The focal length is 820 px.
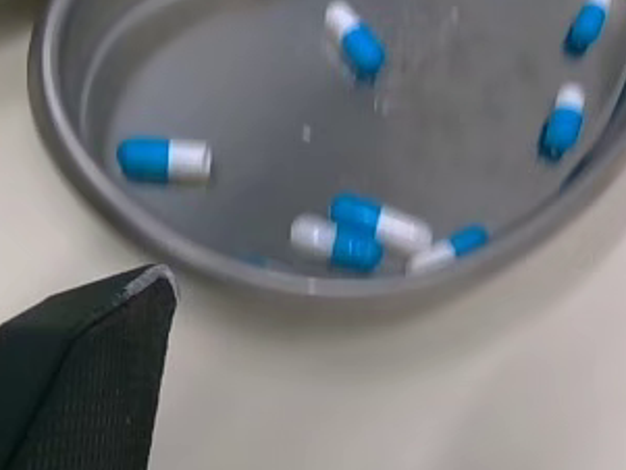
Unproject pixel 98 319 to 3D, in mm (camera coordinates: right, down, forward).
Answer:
(-21, 8, 81)

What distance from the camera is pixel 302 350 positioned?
0.564ft

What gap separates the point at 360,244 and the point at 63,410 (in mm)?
113

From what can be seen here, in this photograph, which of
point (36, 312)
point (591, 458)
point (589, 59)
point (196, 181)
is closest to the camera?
point (36, 312)

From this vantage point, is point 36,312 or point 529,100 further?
point 529,100

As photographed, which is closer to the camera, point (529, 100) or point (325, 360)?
point (325, 360)

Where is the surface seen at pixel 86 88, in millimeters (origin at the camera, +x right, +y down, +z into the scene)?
(-49, -32, 185)

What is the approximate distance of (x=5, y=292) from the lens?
6.70 inches

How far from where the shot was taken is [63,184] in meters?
0.182

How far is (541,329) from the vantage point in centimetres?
17.9

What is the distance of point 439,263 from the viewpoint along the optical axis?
6.62 inches

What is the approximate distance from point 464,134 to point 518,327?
5.2 centimetres

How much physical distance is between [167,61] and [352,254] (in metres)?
0.067

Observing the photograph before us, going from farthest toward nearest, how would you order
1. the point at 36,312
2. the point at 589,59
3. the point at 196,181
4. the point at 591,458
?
the point at 589,59 → the point at 196,181 → the point at 591,458 → the point at 36,312

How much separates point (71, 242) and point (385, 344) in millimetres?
70

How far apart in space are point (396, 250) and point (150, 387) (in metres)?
0.095

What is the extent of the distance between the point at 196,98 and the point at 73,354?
0.131m

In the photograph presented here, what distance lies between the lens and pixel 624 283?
18.7 cm

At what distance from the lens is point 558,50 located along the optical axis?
216 mm

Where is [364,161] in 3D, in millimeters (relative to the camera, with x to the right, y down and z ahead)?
(13, -18, 196)

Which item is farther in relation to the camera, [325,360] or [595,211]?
[595,211]

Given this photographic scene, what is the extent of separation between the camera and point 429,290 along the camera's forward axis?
0.536ft

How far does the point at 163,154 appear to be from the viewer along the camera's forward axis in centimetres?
18.4
